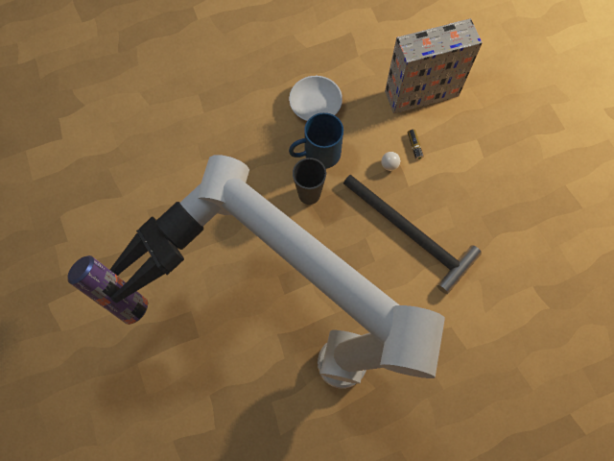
depth of the ball at pixel (390, 160)
Answer in metres. Answer in JSON. Answer: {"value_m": 1.26}
The box at pixel (431, 64) is how far from the camera in metres? Answer in JSON. Answer: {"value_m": 1.18}
I'd like to know the distance between the hammer at pixel (418, 236) and the ball at pixel (390, 160). Answer in metres. Answer in JSON. Answer: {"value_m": 0.17}
How far away from the viewer does the cup at pixel (309, 178) sit in metres? Answer in JSON. Answer: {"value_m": 1.25}
How far away does the spot at pixel (321, 105) sit from the point where this was shot in metres? Answer in JSON. Answer: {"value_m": 1.34}
How far away from the viewer does the spot at pixel (546, 266) sit in metres? Answer in JSON. Answer: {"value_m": 1.22}
At what distance from the camera does the hammer at pixel (418, 236) appear in metres? Answer in JSON. Answer: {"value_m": 1.22}
Camera-to-spot at pixel (362, 345) range in metres? Answer in JSON. Answer: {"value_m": 0.89}
